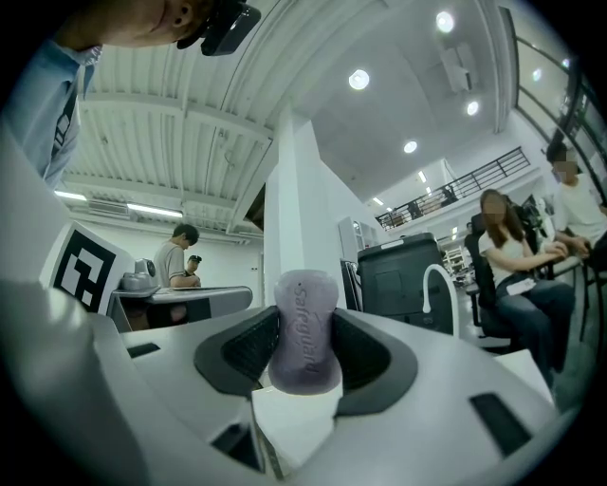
<question>From this vantage point, how far off is pixel 326,259? Reply in plain English.</question>
<answer>Depth: 0.915 meters.</answer>
<question>Calculate the distance from pixel 303,201 to pixel 282,166. Reply in plain English.</question>
<answer>They're about 0.464 meters apart.</answer>
<question>Between pixel 272,261 and pixel 326,259, how far is it? Reply in plain English.</question>
<answer>approx 0.962 meters</answer>
<question>how far away is pixel 315,194 from the camera in this shot
Reply in plain English.</question>
<answer>1.019 meters, roughly.</answer>
<question>In this picture, how far from the camera is pixel 282,166? Reply in plain English.</question>
<answer>Its depth is about 1.132 meters.</answer>
<question>If I drew a straight line from pixel 315,194 to pixel 269,218, how long would it be? Reply in plain English.</question>
<answer>0.982 meters or so.</answer>
